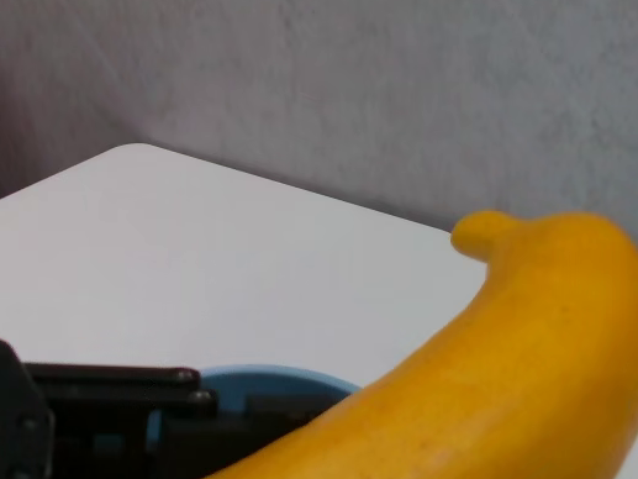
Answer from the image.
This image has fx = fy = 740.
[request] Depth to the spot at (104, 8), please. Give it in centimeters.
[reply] The spot at (104, 8) sits about 78.3 cm away.
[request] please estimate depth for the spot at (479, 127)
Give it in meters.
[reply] 0.565 m.
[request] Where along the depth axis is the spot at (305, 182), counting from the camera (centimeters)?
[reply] 71.3 cm from the camera.
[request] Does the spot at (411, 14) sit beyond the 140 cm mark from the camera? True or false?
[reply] false
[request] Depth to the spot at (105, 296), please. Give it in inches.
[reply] The camera is 22.1 in from the spot at (105, 296).
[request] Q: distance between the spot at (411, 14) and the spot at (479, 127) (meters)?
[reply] Roughly 0.099 m.
